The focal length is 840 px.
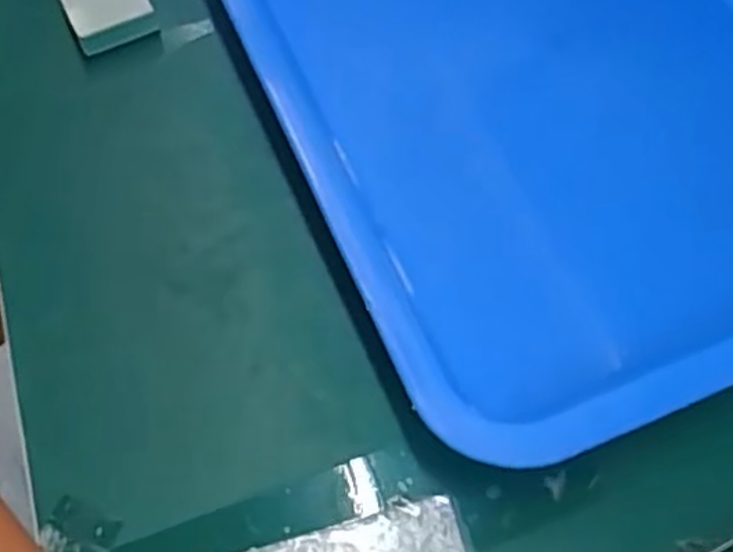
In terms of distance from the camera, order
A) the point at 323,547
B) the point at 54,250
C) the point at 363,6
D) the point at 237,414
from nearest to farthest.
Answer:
the point at 323,547 → the point at 237,414 → the point at 54,250 → the point at 363,6

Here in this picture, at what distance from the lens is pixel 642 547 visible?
0.935 feet

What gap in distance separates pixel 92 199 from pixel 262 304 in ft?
0.301

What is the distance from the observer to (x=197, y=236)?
0.348 m

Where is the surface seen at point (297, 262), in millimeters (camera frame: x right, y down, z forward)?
(-28, -5, 338)

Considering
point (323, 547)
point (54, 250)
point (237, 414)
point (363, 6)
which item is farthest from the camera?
point (363, 6)

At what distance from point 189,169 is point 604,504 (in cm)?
21.3

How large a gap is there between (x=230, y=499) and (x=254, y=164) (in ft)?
0.464

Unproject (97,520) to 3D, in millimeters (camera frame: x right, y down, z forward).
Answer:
(-93, 84, 291)

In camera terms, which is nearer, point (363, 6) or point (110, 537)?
point (110, 537)

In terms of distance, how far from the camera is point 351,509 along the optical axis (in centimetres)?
29.1

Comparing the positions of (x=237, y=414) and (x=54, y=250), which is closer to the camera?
(x=237, y=414)

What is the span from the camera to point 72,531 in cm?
29.0

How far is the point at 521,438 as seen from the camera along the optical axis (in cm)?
27.1

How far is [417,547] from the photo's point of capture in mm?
284

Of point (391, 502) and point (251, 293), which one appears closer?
point (391, 502)

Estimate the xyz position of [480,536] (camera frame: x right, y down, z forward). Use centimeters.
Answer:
(3.8, 8.7, 28.7)

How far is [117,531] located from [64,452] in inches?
1.44

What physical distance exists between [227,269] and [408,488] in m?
0.113

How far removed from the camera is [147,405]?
12.41 inches

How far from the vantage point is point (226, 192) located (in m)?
0.356

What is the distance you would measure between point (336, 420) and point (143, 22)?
0.210 metres

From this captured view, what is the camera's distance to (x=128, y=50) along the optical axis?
39.4 centimetres
